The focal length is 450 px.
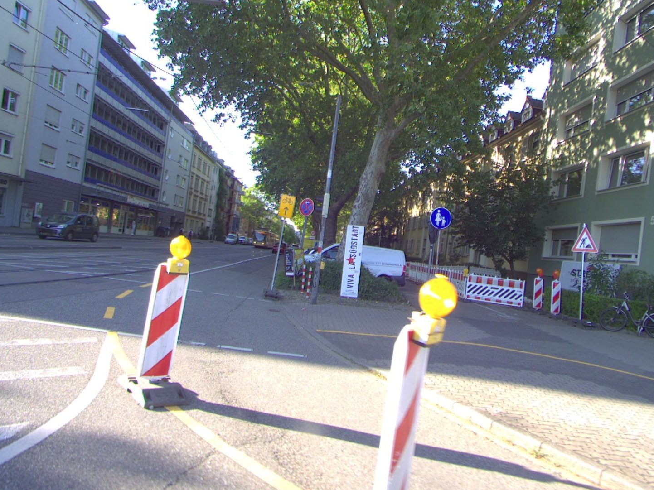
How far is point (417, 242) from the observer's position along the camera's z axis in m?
54.5

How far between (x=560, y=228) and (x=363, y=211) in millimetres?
11135

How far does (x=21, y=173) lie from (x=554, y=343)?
1356 inches

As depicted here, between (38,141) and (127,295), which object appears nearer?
(127,295)

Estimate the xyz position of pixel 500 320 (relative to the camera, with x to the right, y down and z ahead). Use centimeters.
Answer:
(520, 219, 1313)

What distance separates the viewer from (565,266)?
62.0ft

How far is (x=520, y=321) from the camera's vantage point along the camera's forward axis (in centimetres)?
1336

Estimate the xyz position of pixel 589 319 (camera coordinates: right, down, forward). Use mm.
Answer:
(8091, 2218, 13385)

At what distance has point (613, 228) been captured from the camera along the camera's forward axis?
711 inches

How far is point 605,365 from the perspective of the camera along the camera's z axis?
811 cm

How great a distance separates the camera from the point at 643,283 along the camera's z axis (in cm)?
1301

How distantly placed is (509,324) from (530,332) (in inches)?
58.5

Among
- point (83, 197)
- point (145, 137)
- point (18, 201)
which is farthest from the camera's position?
point (145, 137)

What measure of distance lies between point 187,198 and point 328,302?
62.1m

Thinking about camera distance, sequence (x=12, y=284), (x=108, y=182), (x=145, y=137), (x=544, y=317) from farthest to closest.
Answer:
(x=145, y=137) → (x=108, y=182) → (x=544, y=317) → (x=12, y=284)

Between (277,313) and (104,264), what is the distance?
341 inches

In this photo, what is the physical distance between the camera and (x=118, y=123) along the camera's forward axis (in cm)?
4920

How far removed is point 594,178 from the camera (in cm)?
1924

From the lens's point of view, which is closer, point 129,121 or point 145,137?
point 129,121

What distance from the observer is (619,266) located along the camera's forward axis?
51.8 ft

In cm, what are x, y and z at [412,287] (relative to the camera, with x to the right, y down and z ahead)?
(441, 213, 2290)

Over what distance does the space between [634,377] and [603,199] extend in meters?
13.6

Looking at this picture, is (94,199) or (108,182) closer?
(94,199)
